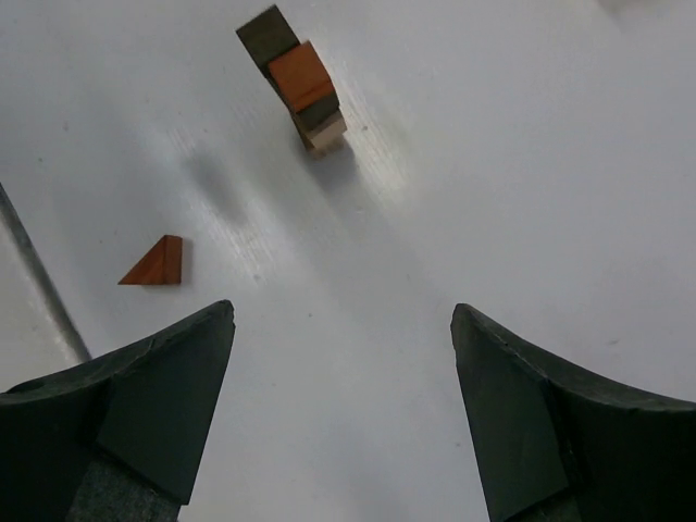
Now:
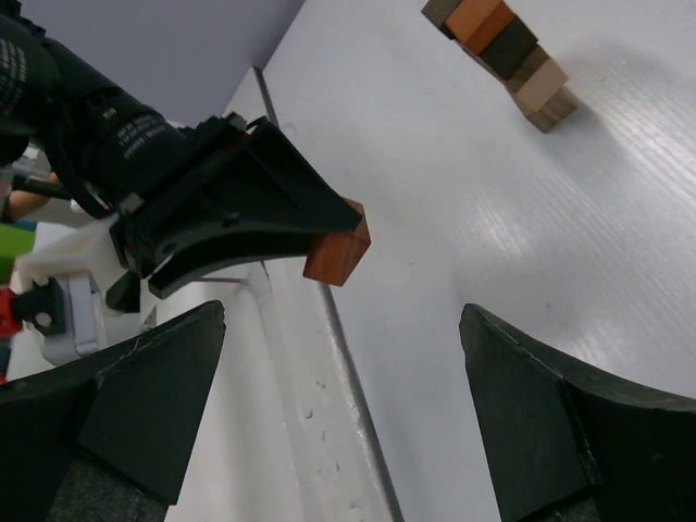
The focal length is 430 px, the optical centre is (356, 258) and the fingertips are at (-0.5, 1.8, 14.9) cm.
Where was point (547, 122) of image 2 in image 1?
[319, 153]
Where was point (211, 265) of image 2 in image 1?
out of view
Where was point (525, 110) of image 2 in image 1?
[310, 145]
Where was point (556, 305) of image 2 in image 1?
[316, 314]
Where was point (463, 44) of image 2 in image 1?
[287, 101]
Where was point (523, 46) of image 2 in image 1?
[329, 109]
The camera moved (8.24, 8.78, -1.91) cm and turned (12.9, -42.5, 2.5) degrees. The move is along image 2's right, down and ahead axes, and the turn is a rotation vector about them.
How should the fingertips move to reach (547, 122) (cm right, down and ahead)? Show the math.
Match in image 1: (319, 153)
Lens distortion: small
Without the rotation = (319, 153) rotated by (-12.9, 42.5, -2.5) degrees = (679, 237)
Disparity in x = 679 - 547 = 132 px
Pixels from centre = 679 - 356 = 323 px
Depth = (focal length * move right - pixels from centre * move ahead) / disparity = (430 * 8.24 - 323 * (-1.91)) / 132 = (3543.2 - (-616.93)) / 132 = 4160.13 / 132 = 31.5 cm
Right of the camera: about 14.1 cm
Down from the camera: about -10.1 cm
From the fingertips = (right, down, depth) - fingertips = (14.1, -10.1, 31.5) - (-0.5, 1.8, 14.9) = (14.6, -11.9, 16.6) cm
Between the fingers? no
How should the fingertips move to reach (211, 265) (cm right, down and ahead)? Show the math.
Match in image 1: out of view, so can't triangulate
Depth: about 25.9 cm
Right of the camera = (x - centre x) * depth / focal length = (211 - 356) * 25.9 / 430 = -8.7 cm
Down from the camera = (y - centre y) * depth / focal length = (265 - 258) * 25.9 / 430 = 0.4 cm
From the fingertips = (right, down, depth) - fingertips = (-8.7, 0.4, 25.9) - (-0.5, 1.8, 14.9) = (-8.2, -1.4, 11.0) cm
Between the fingers? no
